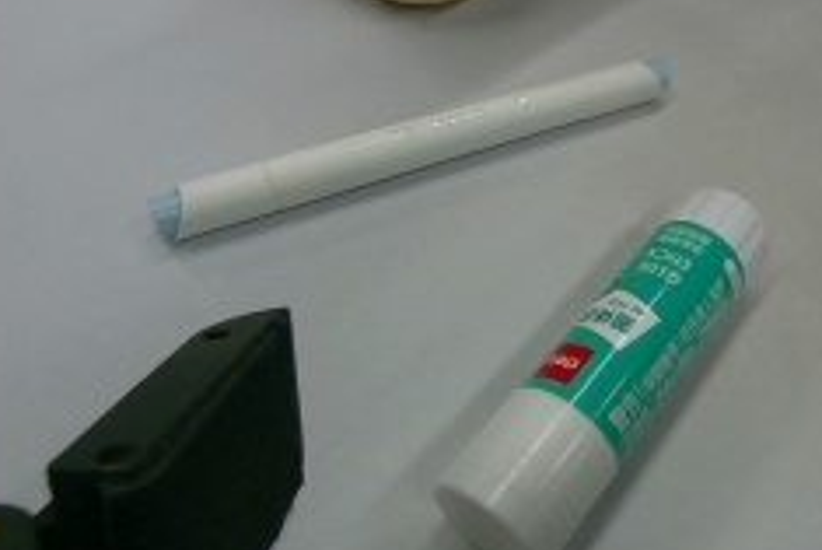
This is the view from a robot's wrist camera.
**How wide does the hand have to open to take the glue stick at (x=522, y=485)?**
0.9 inches.

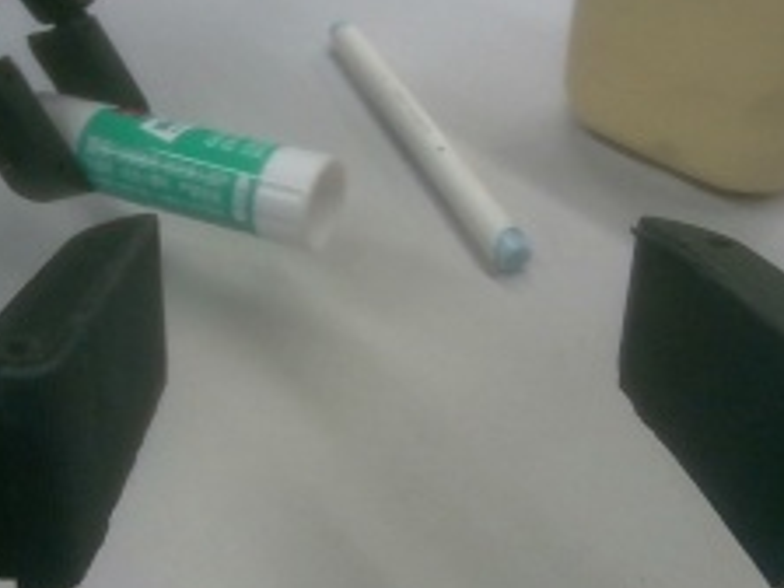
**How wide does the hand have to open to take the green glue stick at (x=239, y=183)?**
0.9 inches.

